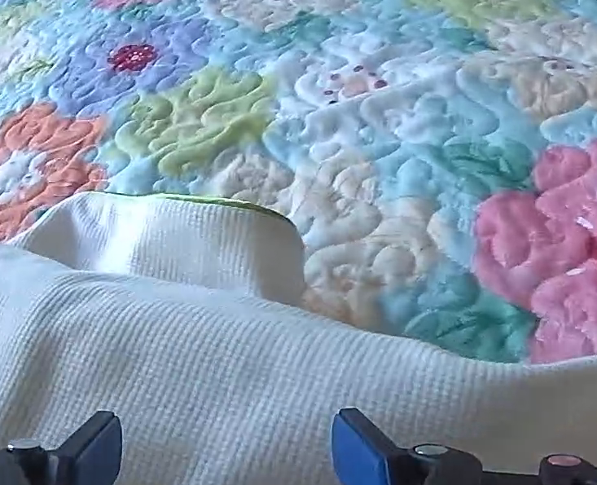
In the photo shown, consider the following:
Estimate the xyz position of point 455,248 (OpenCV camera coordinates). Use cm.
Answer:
(7.9, 0.2, 30.0)

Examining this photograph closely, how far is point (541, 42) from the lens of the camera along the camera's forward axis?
0.423 metres

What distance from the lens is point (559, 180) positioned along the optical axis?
0.321 meters

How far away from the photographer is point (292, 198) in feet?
1.121

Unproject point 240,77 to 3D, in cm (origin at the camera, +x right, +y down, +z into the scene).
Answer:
(-4.2, -12.5, 45.0)

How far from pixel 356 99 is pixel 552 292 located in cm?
18.9

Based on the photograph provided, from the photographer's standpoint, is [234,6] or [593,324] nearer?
[593,324]

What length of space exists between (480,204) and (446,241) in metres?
0.034

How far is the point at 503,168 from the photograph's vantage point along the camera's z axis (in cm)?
33.6

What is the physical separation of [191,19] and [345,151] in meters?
0.271

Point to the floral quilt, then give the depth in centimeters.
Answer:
(476, 47), 43.3 centimeters

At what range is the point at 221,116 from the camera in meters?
0.414

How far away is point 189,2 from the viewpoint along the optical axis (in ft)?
1.882

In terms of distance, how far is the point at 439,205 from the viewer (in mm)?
321

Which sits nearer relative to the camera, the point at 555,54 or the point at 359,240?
the point at 359,240

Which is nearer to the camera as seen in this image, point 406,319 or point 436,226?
point 406,319

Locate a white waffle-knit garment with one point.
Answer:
(199, 373)

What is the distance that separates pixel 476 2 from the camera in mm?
487

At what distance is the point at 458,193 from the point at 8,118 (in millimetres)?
374
